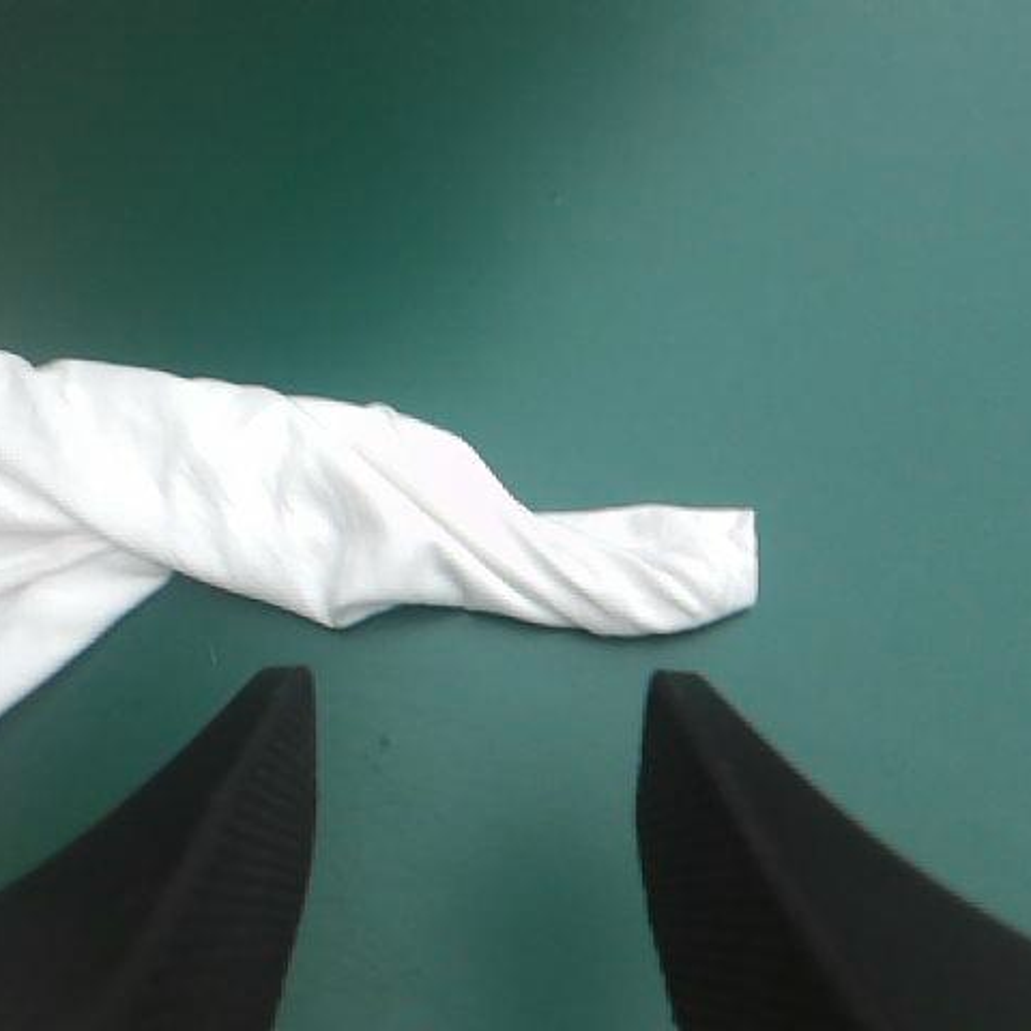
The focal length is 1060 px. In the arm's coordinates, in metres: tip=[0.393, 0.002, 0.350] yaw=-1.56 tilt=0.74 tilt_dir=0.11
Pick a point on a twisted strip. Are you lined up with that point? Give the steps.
Twisted strip: at (641, 563)
Going straight down, the gripper lands at: (531, 836)
Gap right in the image: about 0.041 m
Gap up in the image: about 0.095 m
Image right, in the arm's axes = (cos(yaw), sin(yaw)) = (cos(-1.56), sin(-1.56)) = (0.011, -1.000)
Image up, in the arm's axes = (-sin(yaw), cos(yaw)) = (1.000, 0.011)
Move = gap right * image right + gap up * image up = 0.041 * (0.011, -1.000) + 0.095 * (1.000, 0.011) = (0.095, -0.040) m
New position = tip + move = (0.393, 0.002) + (0.095, -0.040) = (0.488, -0.038) m
Length of the move = sqrt(0.095^2 + (-0.040)^2) = 0.103 m
Lined up (within 0.02 m)? 0.103 >= 0.02, so no
